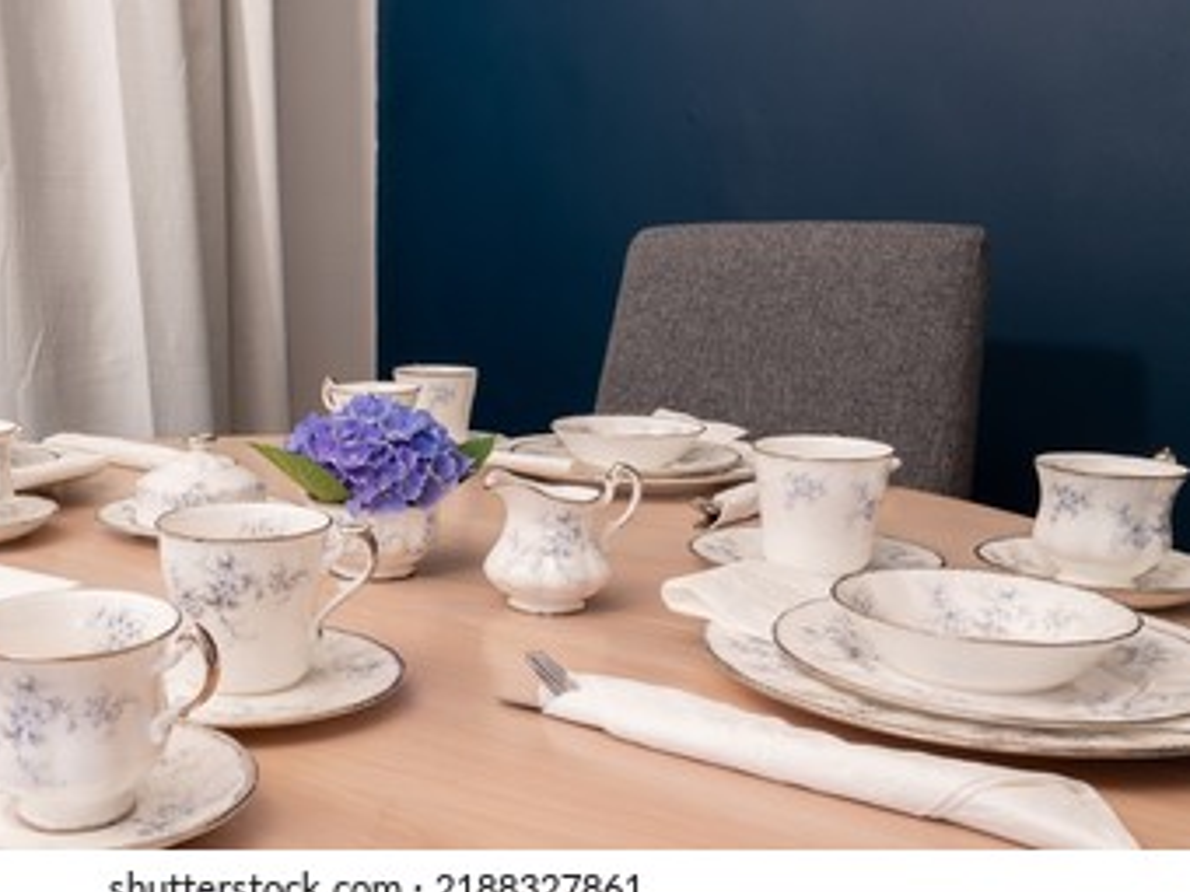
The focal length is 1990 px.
the white sugar bowl distance to camera (m): 1.103
the white rolled napkin located at (852, 764) long side (m): 0.233
the small white vase z-depth (m): 1.036
